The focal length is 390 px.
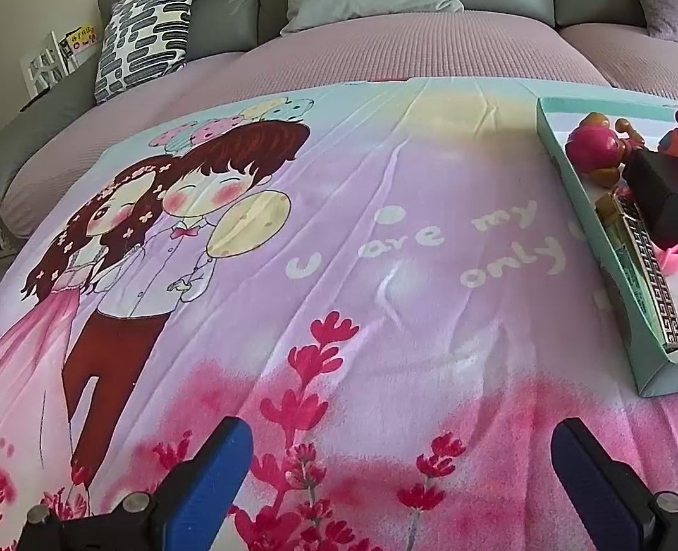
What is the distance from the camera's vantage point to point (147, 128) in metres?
0.625

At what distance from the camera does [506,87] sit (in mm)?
333

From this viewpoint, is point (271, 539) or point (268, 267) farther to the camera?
point (268, 267)

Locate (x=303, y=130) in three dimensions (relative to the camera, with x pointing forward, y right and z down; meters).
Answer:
(0.339, -0.035, -0.132)

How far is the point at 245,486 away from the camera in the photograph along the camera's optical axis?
14.0cm

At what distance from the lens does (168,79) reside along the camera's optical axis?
2.827ft

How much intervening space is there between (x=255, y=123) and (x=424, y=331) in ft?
1.018

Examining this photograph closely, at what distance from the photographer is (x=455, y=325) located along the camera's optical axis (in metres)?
0.170

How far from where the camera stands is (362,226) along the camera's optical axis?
9.16 inches

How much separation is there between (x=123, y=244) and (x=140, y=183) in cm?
9.3

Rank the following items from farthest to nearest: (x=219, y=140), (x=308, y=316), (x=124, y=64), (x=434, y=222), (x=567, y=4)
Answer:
(x=124, y=64) > (x=567, y=4) > (x=219, y=140) > (x=434, y=222) > (x=308, y=316)

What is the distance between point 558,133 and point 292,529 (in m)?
0.312

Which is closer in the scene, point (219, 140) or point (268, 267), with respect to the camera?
point (268, 267)

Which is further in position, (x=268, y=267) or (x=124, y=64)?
(x=124, y=64)

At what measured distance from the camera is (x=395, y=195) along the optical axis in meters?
0.246

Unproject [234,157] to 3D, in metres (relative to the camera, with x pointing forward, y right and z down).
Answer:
(0.334, -0.096, -0.107)

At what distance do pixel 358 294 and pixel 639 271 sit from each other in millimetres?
137

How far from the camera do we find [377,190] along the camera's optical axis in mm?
254

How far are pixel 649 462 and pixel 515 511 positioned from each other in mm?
59

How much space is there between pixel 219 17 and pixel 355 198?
1057 millimetres

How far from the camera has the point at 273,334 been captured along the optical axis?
191 millimetres

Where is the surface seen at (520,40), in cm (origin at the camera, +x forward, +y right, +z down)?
(48.3, 26.4, -38.1)

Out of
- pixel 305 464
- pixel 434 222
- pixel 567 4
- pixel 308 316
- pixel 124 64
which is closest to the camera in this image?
pixel 305 464
